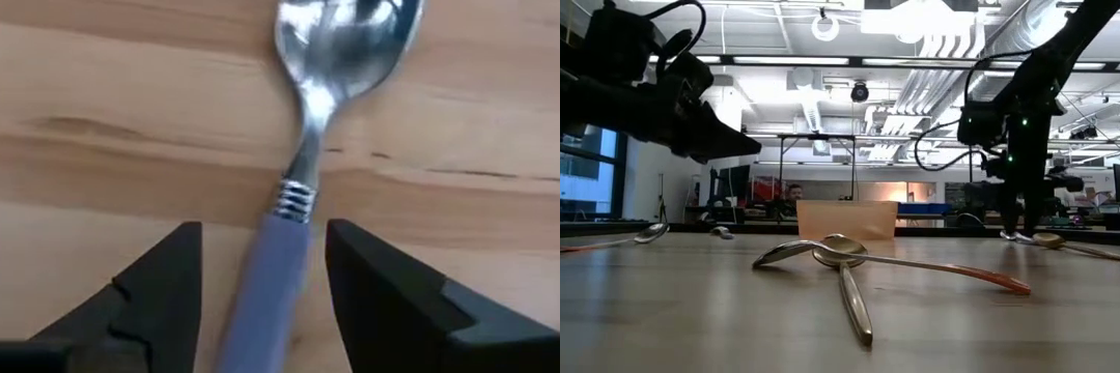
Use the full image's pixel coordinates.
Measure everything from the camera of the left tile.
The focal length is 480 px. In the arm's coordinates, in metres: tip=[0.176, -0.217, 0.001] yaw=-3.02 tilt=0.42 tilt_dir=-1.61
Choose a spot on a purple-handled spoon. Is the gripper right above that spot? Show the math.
Purple-handled spoon: at (309, 159)
Where the gripper would land: (259, 233)
Error right in the image ≈ 0.013 m
Error up in the image ≈ 0.020 m
Image right, in the arm's axes = (cos(yaw), sin(yaw)) = (cos(-3.02), sin(-3.02)) = (-0.993, -0.121)
Image up, in the arm's axes = (-sin(yaw), cos(yaw)) = (0.121, -0.993)
Move = error right · image right + error up · image up = 0.013 · (-0.993, -0.121) + 0.020 · (0.121, -0.993) = (-0.010, -0.021) m
Target = tip + move = (0.176, -0.217) + (-0.010, -0.021) = (0.166, -0.238) m
Distance to move = √((-0.010)² + (-0.021)²) = 0.023 m
Lined up (within 0.02 m)? 0.023 ≥ 0.02, so no
